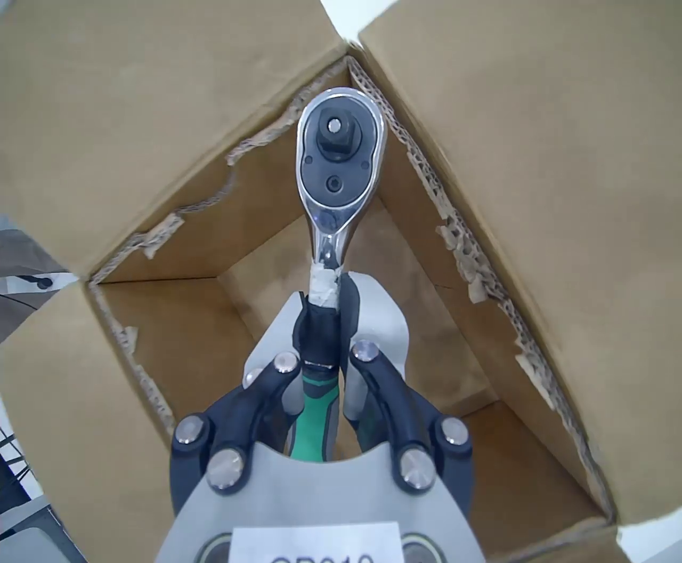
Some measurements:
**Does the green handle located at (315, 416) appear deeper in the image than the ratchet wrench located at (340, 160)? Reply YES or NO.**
YES.

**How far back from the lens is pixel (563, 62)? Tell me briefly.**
Estimated at 101 mm.

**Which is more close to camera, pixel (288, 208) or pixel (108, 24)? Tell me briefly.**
Pixel (108, 24) is in front.

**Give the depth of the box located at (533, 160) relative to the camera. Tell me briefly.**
The depth is 112 mm.

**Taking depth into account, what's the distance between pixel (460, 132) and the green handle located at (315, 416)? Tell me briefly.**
~150 mm

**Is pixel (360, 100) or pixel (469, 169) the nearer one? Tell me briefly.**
It's pixel (360, 100).

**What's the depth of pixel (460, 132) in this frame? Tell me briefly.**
Maybe 119 mm.

